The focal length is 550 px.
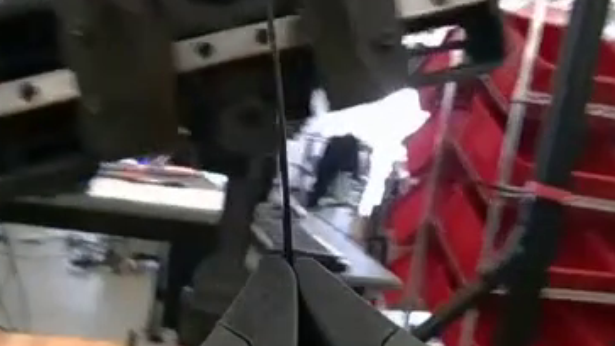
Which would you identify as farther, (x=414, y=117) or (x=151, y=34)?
(x=414, y=117)

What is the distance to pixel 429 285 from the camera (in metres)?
2.434

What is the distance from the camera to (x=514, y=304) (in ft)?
2.362

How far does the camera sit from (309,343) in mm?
85

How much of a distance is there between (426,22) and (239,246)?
16.28 inches

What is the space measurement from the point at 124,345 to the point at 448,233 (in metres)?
1.859

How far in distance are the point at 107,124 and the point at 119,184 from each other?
89.4cm

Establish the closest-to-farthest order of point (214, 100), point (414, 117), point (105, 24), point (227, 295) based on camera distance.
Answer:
point (105, 24) < point (214, 100) < point (227, 295) < point (414, 117)

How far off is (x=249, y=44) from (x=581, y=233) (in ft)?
7.865

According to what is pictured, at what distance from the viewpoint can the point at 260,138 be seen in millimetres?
202

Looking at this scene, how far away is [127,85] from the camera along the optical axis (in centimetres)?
16.9

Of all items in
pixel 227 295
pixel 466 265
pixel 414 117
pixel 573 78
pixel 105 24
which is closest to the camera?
pixel 105 24

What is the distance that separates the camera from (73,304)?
2.802m

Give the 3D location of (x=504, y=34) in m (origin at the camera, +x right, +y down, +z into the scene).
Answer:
(0.068, -0.048, 0.200)

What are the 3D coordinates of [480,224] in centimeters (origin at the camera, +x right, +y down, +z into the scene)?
(64.3, 19.7, 214.0)

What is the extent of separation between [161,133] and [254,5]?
0.057 meters

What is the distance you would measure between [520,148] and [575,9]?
1.467 metres

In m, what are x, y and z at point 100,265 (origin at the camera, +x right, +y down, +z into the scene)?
(-1.327, 0.591, 3.383)

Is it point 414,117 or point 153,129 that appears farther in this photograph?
point 414,117

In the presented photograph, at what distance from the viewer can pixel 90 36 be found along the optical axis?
166mm

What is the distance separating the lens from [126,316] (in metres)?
2.794

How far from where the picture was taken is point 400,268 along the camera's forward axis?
2.756 metres

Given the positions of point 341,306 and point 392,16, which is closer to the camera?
point 341,306
